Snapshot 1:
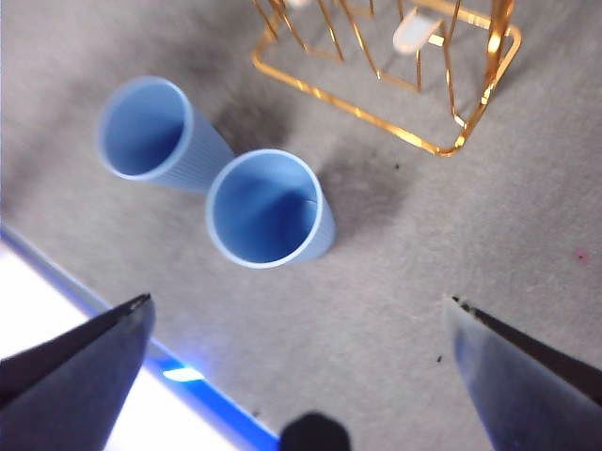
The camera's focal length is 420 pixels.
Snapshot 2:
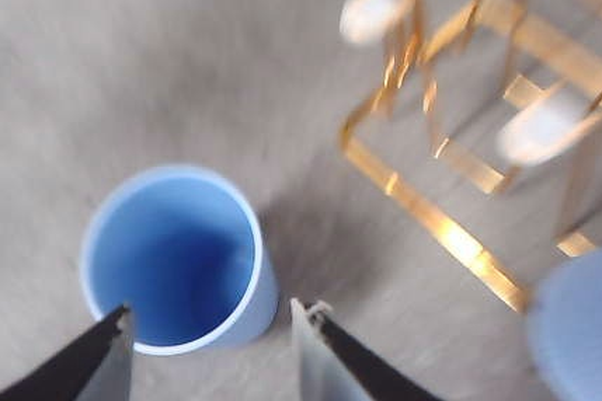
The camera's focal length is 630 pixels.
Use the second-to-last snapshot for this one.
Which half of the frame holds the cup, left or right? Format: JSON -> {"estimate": "left"}
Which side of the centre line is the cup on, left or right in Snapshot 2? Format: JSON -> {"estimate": "right"}
